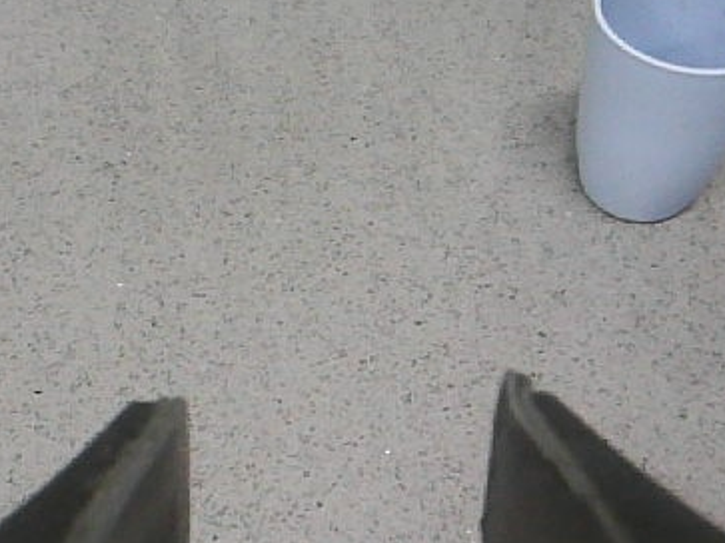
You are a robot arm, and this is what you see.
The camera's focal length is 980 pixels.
For this image, determine the depth of the surface at x=66, y=72.
[a] 53.2 cm
[b] 87.6 cm
[c] 144.2 cm
-> [a] 53.2 cm
How far off is the surface at x=334, y=360 from whoever took this picture?
[a] 19.6 cm
[b] 42.1 cm
[c] 194.0 cm
[d] 90.3 cm
-> [b] 42.1 cm
Depth comparison between the surface at x=518, y=448 and the surface at x=420, y=452: which is farther?
[a] the surface at x=420, y=452
[b] the surface at x=518, y=448
-> [a] the surface at x=420, y=452
What's the depth to the surface at x=702, y=88?
[a] 65.1 cm
[b] 111.4 cm
[c] 38.0 cm
[d] 22.2 cm
-> [c] 38.0 cm
Could you estimate how far the surface at x=146, y=242 is from the camera?
[a] 46.0 cm
[b] 28.2 cm
-> [a] 46.0 cm
Give the depth of the surface at x=102, y=284 relative to the camera.
[a] 29.8 cm
[b] 20.0 cm
[c] 66.4 cm
[d] 44.5 cm
-> [d] 44.5 cm
What's the 3D distance the surface at x=334, y=360 to the surface at x=102, y=284?
[a] 7.6 cm
[b] 11.4 cm
-> [b] 11.4 cm
Straight-line distance, the surface at x=518, y=448 to the surface at x=702, y=88?
[a] 30.6 cm
[b] 64.4 cm
-> [a] 30.6 cm
